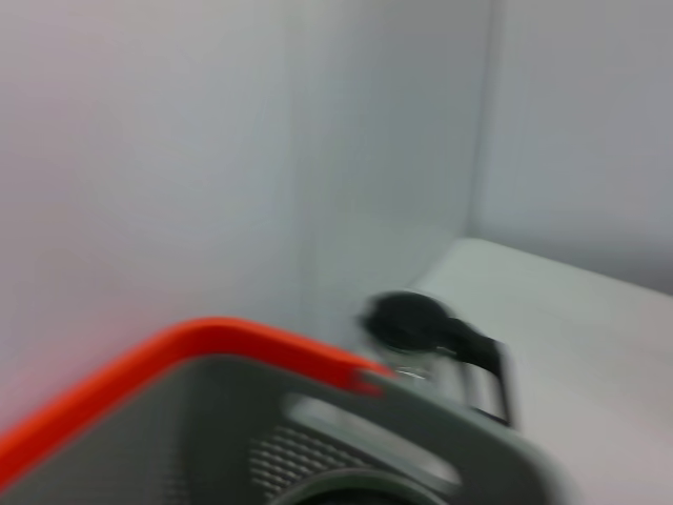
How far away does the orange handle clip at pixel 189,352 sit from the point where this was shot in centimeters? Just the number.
42
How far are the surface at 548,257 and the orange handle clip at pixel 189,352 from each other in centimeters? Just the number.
60
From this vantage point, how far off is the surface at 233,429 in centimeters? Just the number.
45
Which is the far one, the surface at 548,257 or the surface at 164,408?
surface at 548,257
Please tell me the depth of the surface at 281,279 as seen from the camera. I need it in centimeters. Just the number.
55
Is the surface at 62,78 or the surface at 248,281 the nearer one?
surface at 62,78
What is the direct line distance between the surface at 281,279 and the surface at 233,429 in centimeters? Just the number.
14
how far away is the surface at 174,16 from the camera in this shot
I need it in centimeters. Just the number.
38
